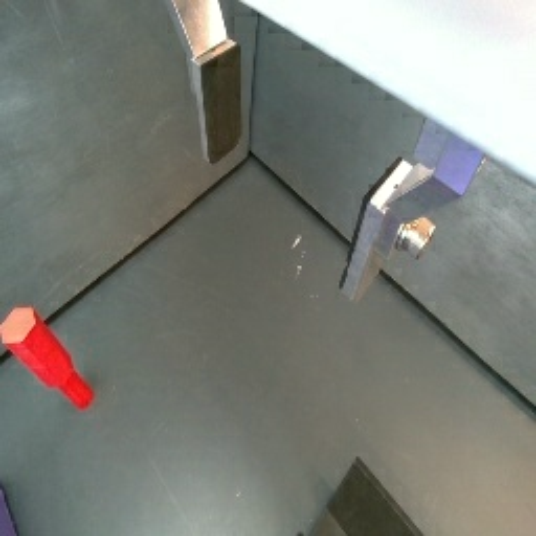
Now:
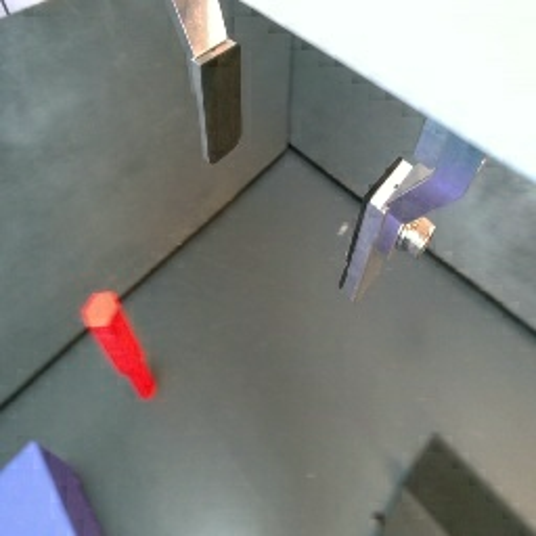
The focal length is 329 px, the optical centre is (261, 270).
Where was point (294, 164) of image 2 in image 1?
[254, 174]
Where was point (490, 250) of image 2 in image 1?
[436, 271]
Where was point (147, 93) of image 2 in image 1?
[97, 99]
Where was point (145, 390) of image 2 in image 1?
[81, 402]
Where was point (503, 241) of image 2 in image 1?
[448, 263]
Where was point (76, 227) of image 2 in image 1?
[17, 233]
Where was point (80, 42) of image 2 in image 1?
[23, 46]
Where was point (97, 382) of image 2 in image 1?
[34, 391]
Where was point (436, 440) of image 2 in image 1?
[358, 466]
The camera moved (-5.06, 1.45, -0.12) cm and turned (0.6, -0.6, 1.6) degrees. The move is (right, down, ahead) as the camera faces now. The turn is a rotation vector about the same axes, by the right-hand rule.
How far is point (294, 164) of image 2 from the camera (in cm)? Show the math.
In image 1: (254, 174)
Lens distortion: small, but non-square pixels can throw off triangulation
Depth by eye ≈ 43.1 cm
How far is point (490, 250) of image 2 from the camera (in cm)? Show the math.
In image 1: (436, 271)
Lens distortion: small
Without the rotation = (436, 271) rotated by (-0.6, 0.6, -1.6) degrees = (440, 269)
Parallax in x = 440 − 490 = -50 px
Pixels from centre = 440 − 261 = 179 px
Depth = (focal length × move right − pixels from centre × move ahead) / parallax = (329 × (-5.06) − 179 × (-0.12)) / (-50) = (-1664.74 − (-21.48)) / (-50) = -1643.26 / (-50) = 32.9 cm
